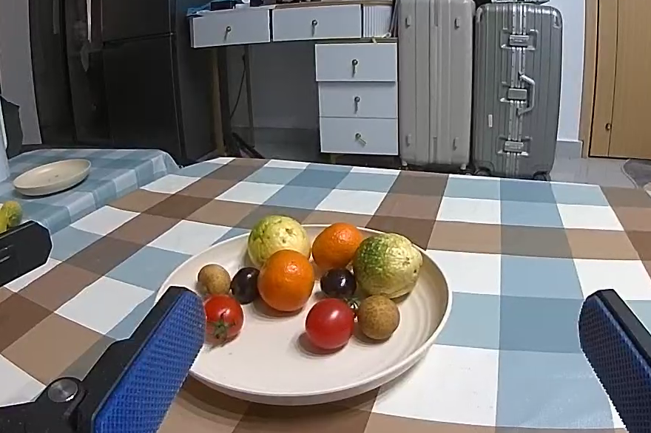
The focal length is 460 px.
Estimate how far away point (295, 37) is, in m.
1.82
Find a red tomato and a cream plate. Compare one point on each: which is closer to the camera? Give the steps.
Red tomato: pixel (332, 319), depth ≈ 25.4 cm
Cream plate: pixel (48, 179), depth ≈ 80.7 cm
Depths: 25.4 < 80.7
Answer: red tomato
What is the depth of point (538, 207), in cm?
48.1
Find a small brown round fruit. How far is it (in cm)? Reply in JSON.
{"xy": [377, 312], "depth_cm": 26.4}
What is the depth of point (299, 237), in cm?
33.1
